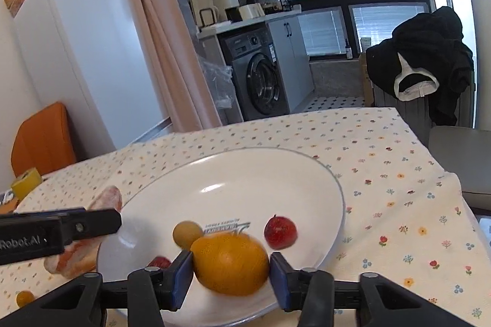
Prompt: Quick one: is the plate seen at <242, 182> closer to the lens than the yellow tape roll, or farther?
Response: closer

Prompt: So to get the yellowish fruit seen at <188, 233> to the yellow tape roll, are we moving it closer to the camera or farther from the camera?
Response: farther

Prompt: Robot gripper fingers open to 1.6 inches: is the red fruit seen at <280, 231> too wide to fit between them? Reply YES or NO.
Response: NO

Prompt: In the photo, does the red fruit seen at <280, 231> lie right or left of the segment?
Response: right

Prompt: To bring the yellowish fruit seen at <188, 233> to the segment, should the robot move it toward the left or the right side of the image?
Response: left

